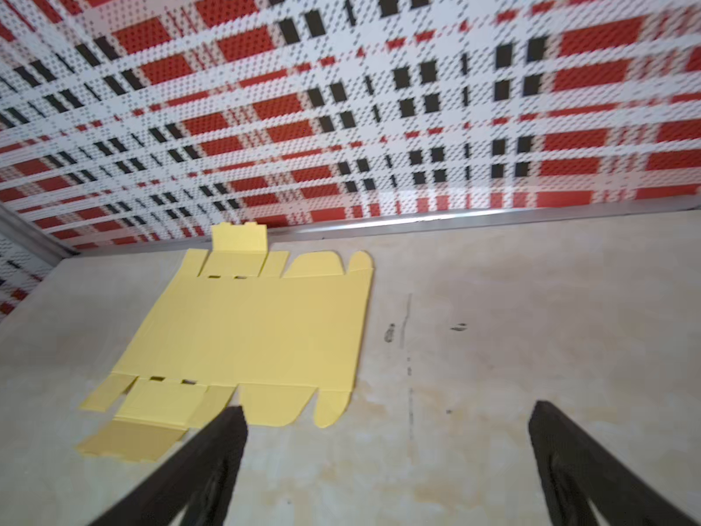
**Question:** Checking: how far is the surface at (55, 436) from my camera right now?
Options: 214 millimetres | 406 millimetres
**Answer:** 406 millimetres

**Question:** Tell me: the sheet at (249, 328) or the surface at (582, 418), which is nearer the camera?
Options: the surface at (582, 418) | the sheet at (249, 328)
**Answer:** the surface at (582, 418)

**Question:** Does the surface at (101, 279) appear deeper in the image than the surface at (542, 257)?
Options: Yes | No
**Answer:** Yes

